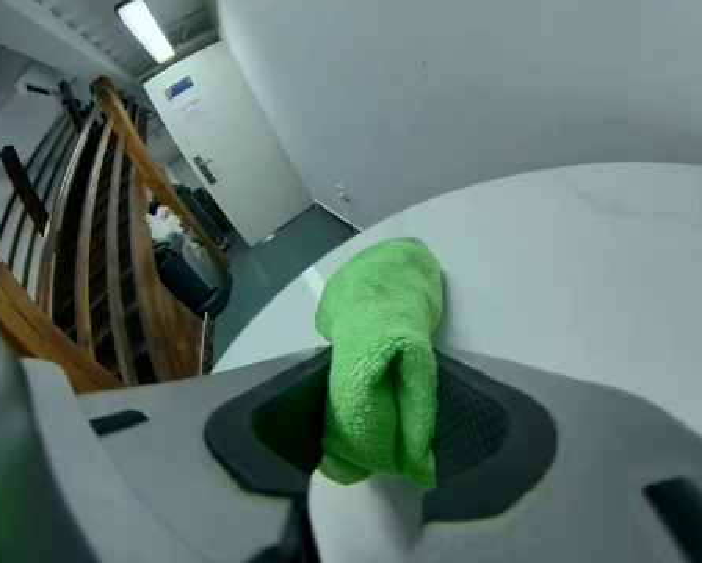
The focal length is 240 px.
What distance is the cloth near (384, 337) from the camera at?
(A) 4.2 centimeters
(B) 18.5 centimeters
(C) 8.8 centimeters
(C) 8.8 centimeters
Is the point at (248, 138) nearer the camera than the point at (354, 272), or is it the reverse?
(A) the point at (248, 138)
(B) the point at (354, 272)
(B) the point at (354, 272)
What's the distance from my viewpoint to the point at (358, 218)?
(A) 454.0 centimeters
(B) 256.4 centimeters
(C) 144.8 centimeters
(C) 144.8 centimeters
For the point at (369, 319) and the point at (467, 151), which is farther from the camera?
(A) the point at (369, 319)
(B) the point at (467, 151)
(B) the point at (467, 151)
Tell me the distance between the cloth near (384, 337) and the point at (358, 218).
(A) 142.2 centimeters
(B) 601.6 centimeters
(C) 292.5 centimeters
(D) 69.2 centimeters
(A) 142.2 centimeters
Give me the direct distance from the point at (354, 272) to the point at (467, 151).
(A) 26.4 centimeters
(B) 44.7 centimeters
(B) 44.7 centimeters
